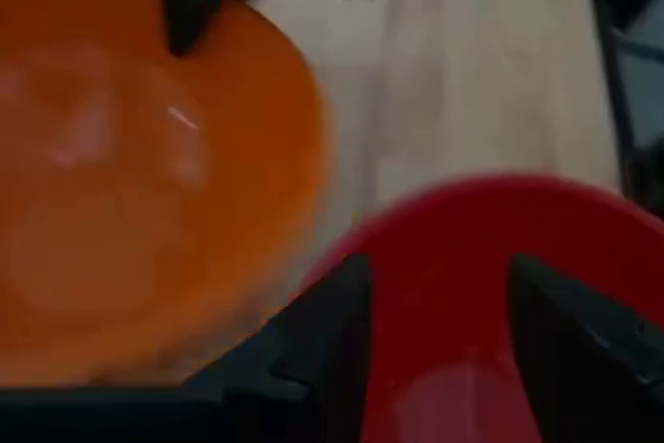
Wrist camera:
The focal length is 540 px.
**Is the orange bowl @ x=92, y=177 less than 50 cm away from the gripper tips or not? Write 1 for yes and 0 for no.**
1

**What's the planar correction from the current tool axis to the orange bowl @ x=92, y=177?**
left by 18.0 cm / down by 4.1 cm

